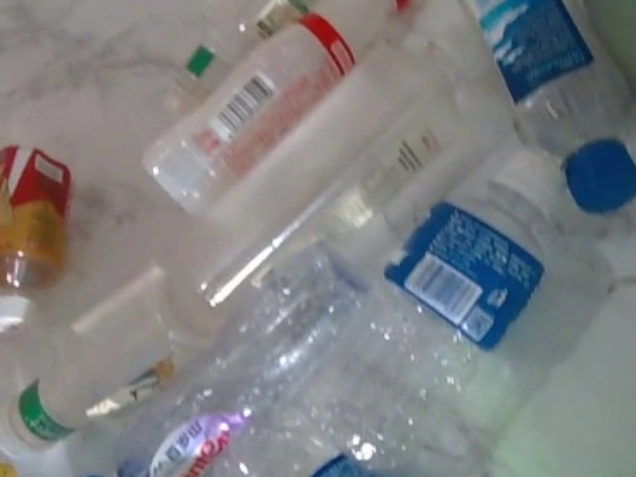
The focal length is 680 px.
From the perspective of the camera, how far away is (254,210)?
38.0cm

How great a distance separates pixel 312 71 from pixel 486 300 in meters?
0.193

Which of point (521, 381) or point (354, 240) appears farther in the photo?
point (354, 240)

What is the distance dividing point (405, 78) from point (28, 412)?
0.296 metres

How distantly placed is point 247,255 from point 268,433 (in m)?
0.093

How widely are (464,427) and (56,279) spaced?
323 millimetres

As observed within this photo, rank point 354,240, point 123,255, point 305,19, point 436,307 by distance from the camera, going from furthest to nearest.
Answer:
1. point 123,255
2. point 305,19
3. point 354,240
4. point 436,307

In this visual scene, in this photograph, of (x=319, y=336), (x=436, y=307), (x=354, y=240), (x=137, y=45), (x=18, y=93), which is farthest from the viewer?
(x=18, y=93)

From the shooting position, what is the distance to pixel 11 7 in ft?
2.314

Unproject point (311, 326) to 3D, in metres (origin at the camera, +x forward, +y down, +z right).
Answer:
(0.352, 0.046, -0.003)

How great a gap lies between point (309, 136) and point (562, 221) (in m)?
0.144

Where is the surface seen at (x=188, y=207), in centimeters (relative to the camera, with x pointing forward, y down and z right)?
(41.2, -1.9, -7.7)

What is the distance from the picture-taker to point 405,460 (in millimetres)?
332

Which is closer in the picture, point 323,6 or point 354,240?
point 354,240

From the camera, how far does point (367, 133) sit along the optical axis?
0.367 metres

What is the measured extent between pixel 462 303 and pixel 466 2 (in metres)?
0.173

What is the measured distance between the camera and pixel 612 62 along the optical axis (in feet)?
1.026

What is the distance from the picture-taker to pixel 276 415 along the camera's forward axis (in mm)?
344

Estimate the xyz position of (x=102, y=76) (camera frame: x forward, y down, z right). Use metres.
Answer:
(0.581, -0.137, -0.182)

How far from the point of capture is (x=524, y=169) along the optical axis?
31.3cm

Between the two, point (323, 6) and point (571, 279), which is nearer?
point (571, 279)

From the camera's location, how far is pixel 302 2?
1.462 feet

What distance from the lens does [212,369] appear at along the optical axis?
357mm
